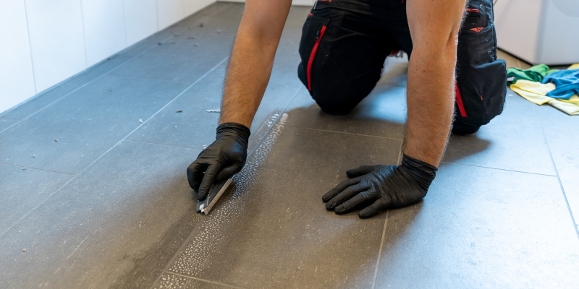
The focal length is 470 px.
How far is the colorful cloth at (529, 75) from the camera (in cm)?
214.1
